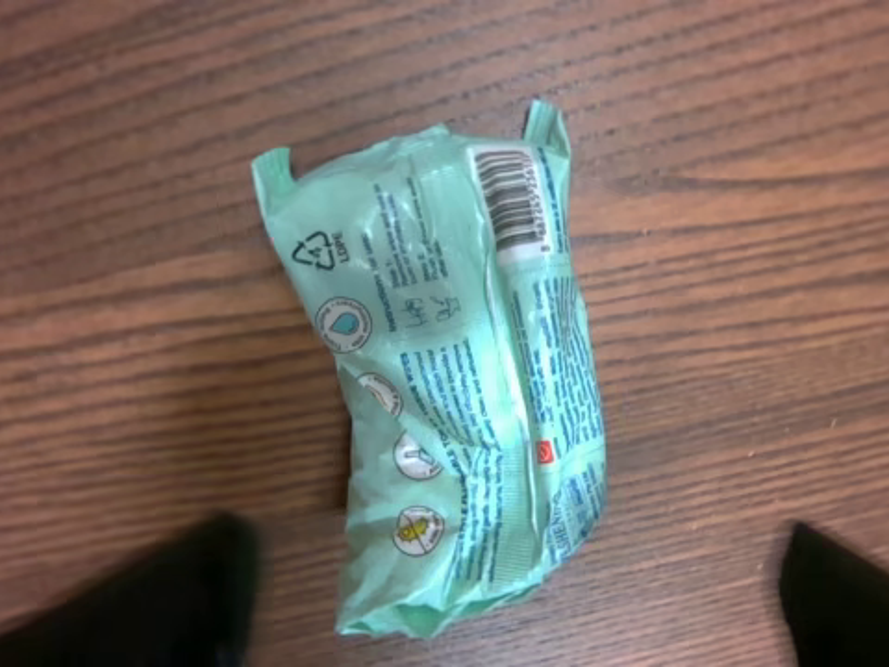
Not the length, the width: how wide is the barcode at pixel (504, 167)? ~1.3 centimeters
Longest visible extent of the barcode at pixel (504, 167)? ~2.3 centimeters
